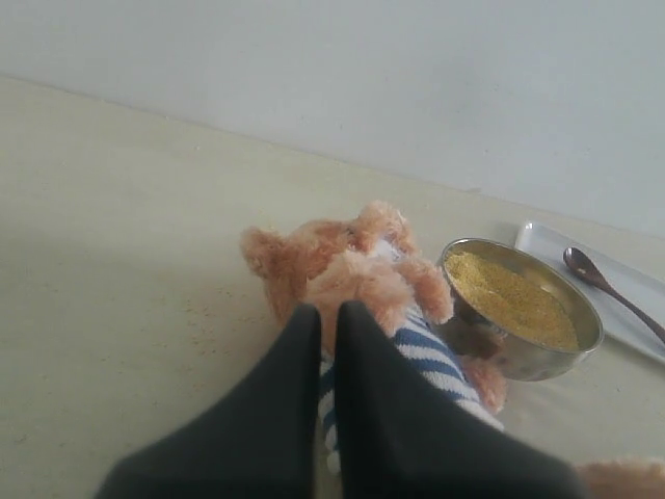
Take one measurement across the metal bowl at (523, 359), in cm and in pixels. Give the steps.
Actual span ~ 14.0 cm
Opposite edges: (467, 238), (570, 368)
Span in the image = sqrt((570 - 467)**2 + (368 - 238)**2) = 166 px
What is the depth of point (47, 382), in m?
0.302
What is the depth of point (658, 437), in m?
0.429
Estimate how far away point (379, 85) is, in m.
0.645
